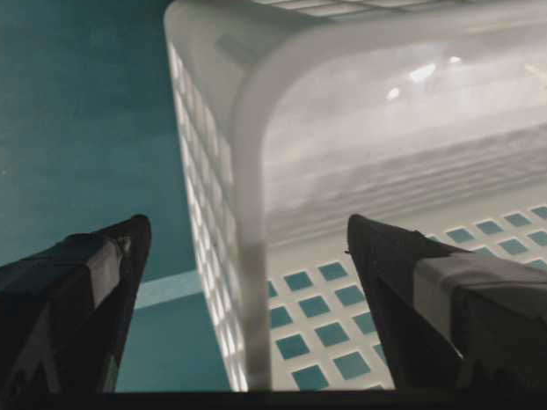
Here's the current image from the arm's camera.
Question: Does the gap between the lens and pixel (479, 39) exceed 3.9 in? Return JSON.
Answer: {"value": true}

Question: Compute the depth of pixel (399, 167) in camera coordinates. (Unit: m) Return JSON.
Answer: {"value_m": 0.245}

